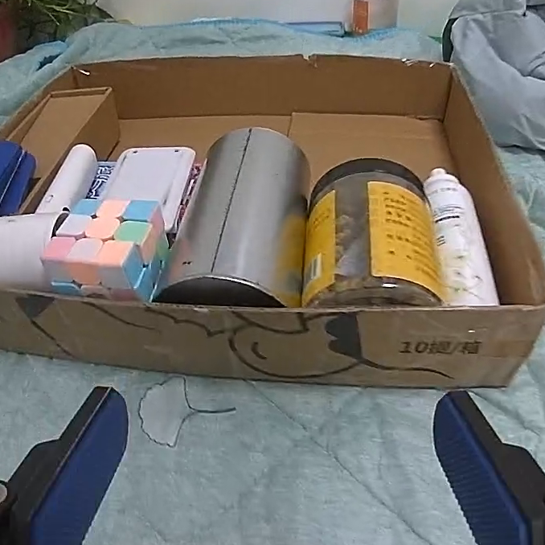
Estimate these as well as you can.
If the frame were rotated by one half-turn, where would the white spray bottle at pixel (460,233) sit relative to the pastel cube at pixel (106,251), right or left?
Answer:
left
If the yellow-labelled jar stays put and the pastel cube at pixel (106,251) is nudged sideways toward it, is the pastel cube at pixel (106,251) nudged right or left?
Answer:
right
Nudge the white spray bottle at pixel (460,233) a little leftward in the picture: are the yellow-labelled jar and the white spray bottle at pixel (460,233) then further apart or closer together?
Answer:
closer together
